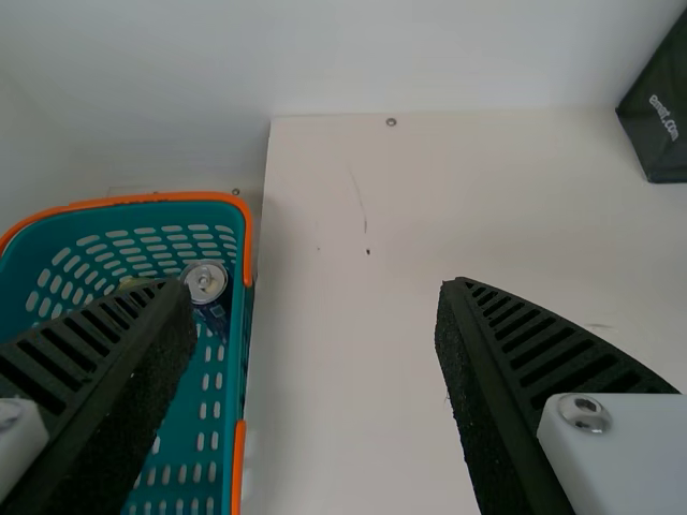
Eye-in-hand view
camera depth of the spot at (374, 417) ... 40.1 centimetres.
the spot at (446, 177) depth from viewpoint ... 53.4 centimetres.
3D distance between the spot at (374, 417) and the spot at (566, 484) ... 36.2 centimetres.
distant one of the spot at (513, 337), the spot at (339, 173) ... The spot at (339, 173).
real distance the spot at (24, 300) to the spot at (120, 192) ... 32.1 centimetres.
the spot at (566, 484) range from camera ... 6.1 centimetres.
the spot at (120, 192) distance from viewpoint ... 72.5 centimetres.
the spot at (24, 300) distance from viewpoint ... 44.8 centimetres.
